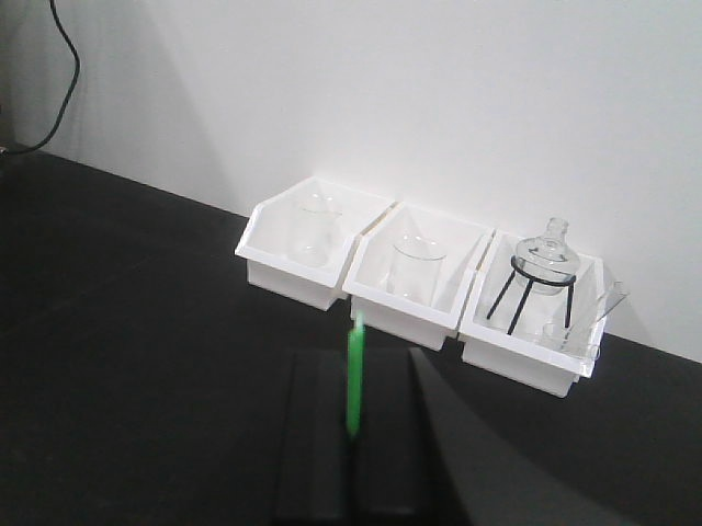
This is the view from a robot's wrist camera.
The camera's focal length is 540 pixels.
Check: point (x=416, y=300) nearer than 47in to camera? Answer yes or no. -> Yes.
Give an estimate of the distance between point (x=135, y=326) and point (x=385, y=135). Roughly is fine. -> 18in.
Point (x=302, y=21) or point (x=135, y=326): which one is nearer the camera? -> Point (x=135, y=326).
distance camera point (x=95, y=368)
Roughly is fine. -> 23in.
